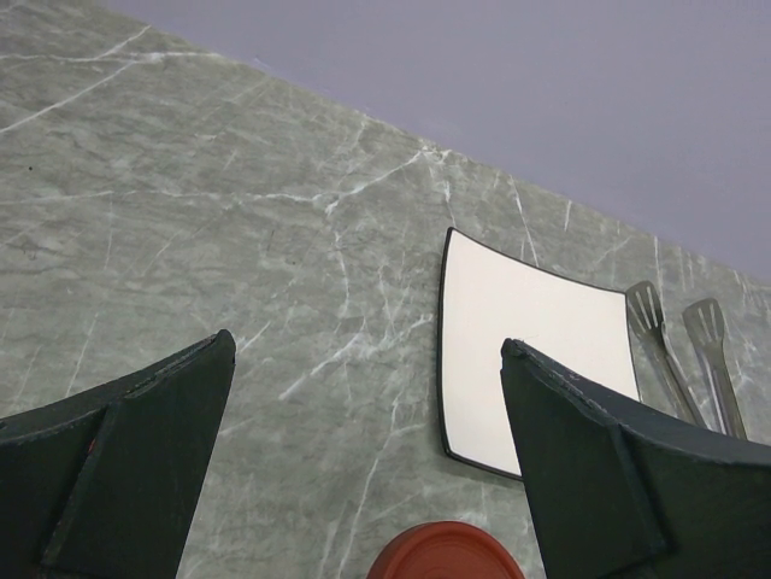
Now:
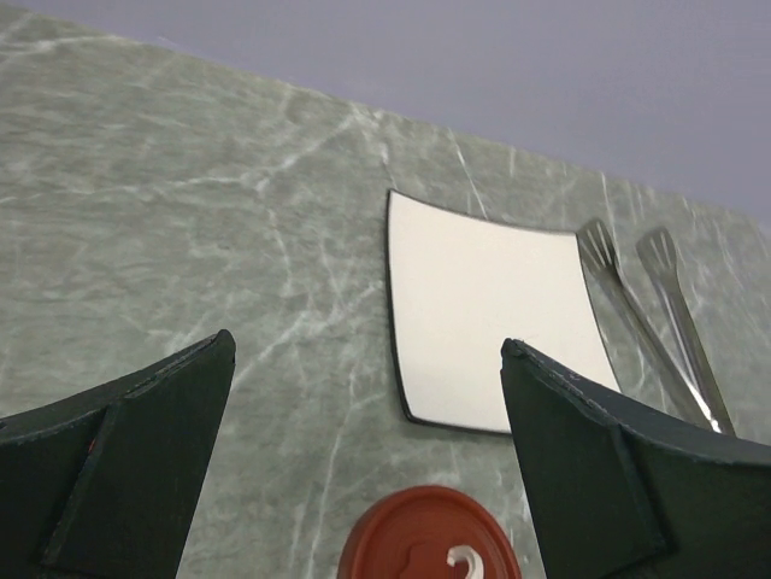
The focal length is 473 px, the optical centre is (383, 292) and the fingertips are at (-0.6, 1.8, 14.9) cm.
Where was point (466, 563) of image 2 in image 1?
out of view
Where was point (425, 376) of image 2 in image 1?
[466, 412]
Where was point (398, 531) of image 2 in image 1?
[424, 563]
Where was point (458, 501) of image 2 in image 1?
[484, 542]
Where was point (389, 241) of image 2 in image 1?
[445, 276]
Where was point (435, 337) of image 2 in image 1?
[479, 375]
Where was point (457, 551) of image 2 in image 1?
out of view
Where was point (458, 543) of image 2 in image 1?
out of view
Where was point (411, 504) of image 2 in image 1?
[438, 539]
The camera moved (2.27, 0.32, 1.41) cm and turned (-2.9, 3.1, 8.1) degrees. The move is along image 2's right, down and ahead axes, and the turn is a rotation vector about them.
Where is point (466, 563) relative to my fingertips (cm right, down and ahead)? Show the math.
In image 1: out of view, so can't triangulate
Estimated depth ≈ 28.2 cm
Right of the camera ≈ 5.0 cm
Down from the camera ≈ 16.3 cm
Offset = (right, down, depth) - fingertips = (5.0, 16.3, 28.2) - (-0.6, 1.8, 14.9) = (5.6, 14.5, 13.3) cm
Between the fingers? no
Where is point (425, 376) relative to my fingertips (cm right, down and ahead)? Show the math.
In image 1: (466, 412)
Lens distortion: small
Without the rotation = (466, 412) rotated by (2.9, -3.1, -8.1) degrees = (453, 375)
Shift in x = 453 - 425 = 28 px
Pixels from centre = 453 - 383 = 70 px
Depth = (focal length × move right - pixels from centre × move ahead) / shift = (473 × 2.27 - 70 × 1.41) / 28 = (1073.71 - 98.7) / 28 = 975.01 / 28 = 34.8 cm
Right of the camera = (x - centre x) × depth / focal length = (425 - 383) × 34.8 / 473 = 3.1 cm
Down from the camera = (y - centre y) × depth / focal length = (376 - 292) × 34.8 / 473 = 6.2 cm
Offset = (right, down, depth) - fingertips = (3.1, 6.2, 34.8) - (-0.6, 1.8, 14.9) = (3.7, 4.4, 19.9) cm
Between the fingers? no
